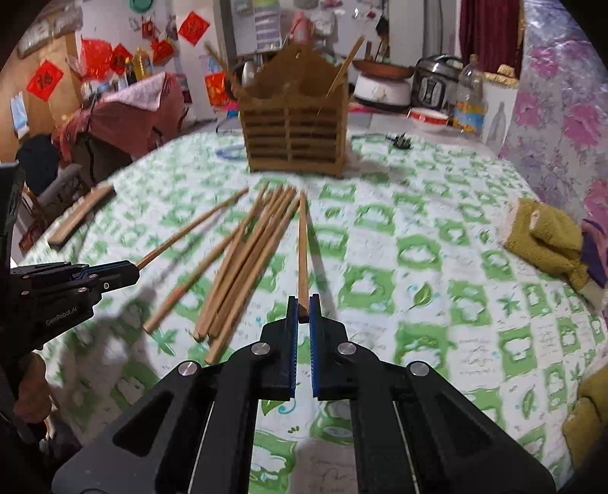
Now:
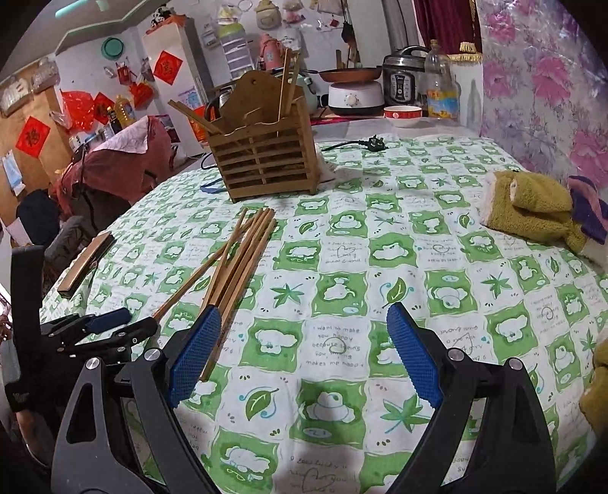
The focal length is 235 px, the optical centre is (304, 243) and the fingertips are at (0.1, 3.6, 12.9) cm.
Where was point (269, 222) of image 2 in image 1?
[292, 201]
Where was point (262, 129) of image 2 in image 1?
[302, 102]
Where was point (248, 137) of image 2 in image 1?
[284, 108]
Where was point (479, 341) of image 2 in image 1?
[491, 355]
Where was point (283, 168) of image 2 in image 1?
[312, 147]
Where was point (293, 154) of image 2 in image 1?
[326, 135]
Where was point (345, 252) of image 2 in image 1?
[373, 246]
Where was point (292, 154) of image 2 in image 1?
[326, 134]
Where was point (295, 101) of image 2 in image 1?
[342, 82]
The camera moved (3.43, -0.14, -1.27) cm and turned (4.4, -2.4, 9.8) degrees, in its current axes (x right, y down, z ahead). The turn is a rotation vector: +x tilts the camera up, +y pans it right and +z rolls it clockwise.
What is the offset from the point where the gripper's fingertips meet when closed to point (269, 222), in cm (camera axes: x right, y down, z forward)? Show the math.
Match in image 1: (292, 201)
Lens distortion: small
Without the rotation = (292, 201) rotated by (-4.4, 2.4, -9.8) degrees = (297, 221)
Parallax in x = 297 - 269 = 28 px
Pixels from centre = 297 - 304 = -7 px
Depth = (focal length * move right - pixels from centre * move ahead) / parallax = (235 * 3.43 - (-7) * (-1.27)) / 28 = (806.05 - 8.89) / 28 = 797.16 / 28 = 28.5 cm
Right of the camera = (x - centre x) * depth / focal length = (269 - 304) * 28.5 / 235 = -4.2 cm
Down from the camera = (y - centre y) * depth / focal length = (222 - 243) * 28.5 / 235 = -2.5 cm
Offset = (right, down, depth) - fingertips = (-4.2, -2.5, 28.5) - (0.1, 3.6, 12.9) = (-4.3, -6.1, 15.6) cm
Between the fingers? no
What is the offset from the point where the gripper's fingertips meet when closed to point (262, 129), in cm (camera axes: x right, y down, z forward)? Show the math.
Match in image 1: (302, 102)
Lens distortion: large, but it has little effect on this depth
Without the rotation = (302, 102) rotated by (-4.4, 2.4, -9.8) degrees = (290, 127)
Parallax in x = 290 - 262 = 28 px
Pixels from centre = 290 - 304 = -14 px
Depth = (focal length * move right - pixels from centre * move ahead) / parallax = (235 * 3.43 - (-14) * (-1.27)) / 28 = (806.05 - 17.78) / 28 = 788.27 / 28 = 28.2 cm
Right of the camera ~ -5.6 cm
Down from the camera ~ -15.2 cm
Offset = (right, down, depth) - fingertips = (-5.6, -15.2, 28.2) - (0.1, 3.6, 12.9) = (-5.7, -18.8, 15.3) cm
Between the fingers? no
